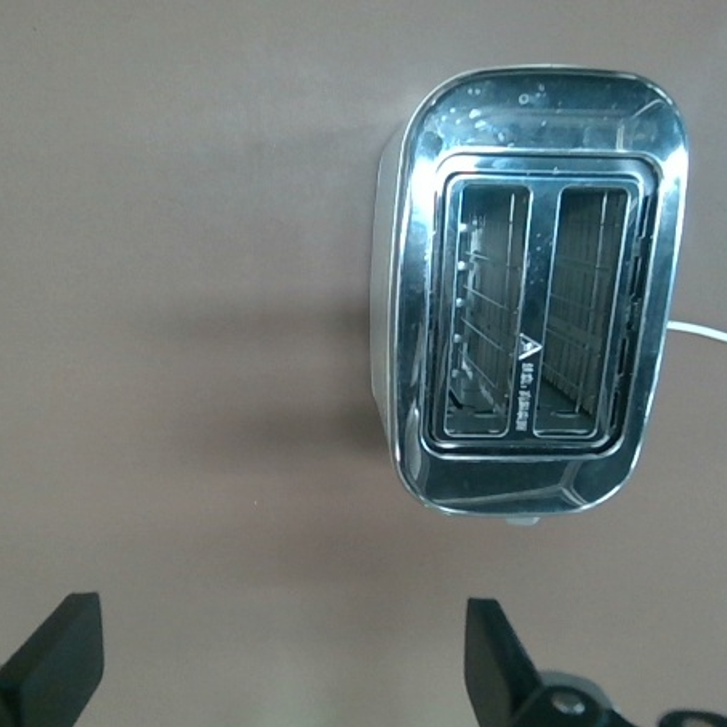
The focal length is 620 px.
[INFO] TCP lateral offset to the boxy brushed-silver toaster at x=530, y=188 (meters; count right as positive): 0.117
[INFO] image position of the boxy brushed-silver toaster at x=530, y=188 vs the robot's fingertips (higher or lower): higher
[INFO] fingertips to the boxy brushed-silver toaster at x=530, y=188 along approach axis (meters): 0.175
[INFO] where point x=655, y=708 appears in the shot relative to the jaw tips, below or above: below
